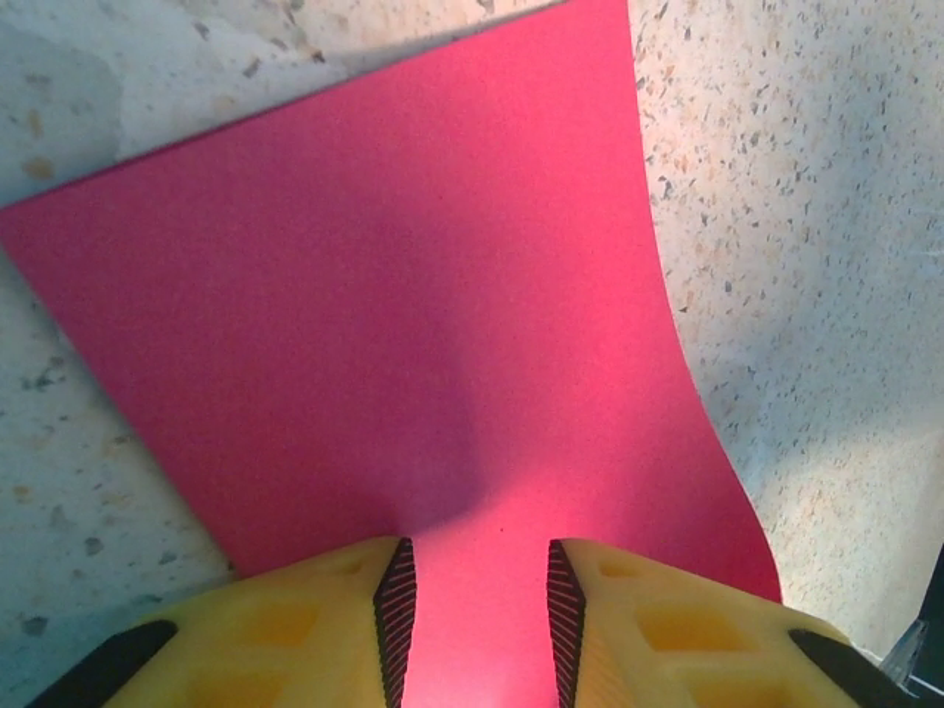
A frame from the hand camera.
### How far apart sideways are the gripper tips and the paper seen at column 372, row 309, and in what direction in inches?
left: 0.6 inches

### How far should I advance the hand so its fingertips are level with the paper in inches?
~0.2 inches

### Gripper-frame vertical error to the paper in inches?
up: 1.7 inches

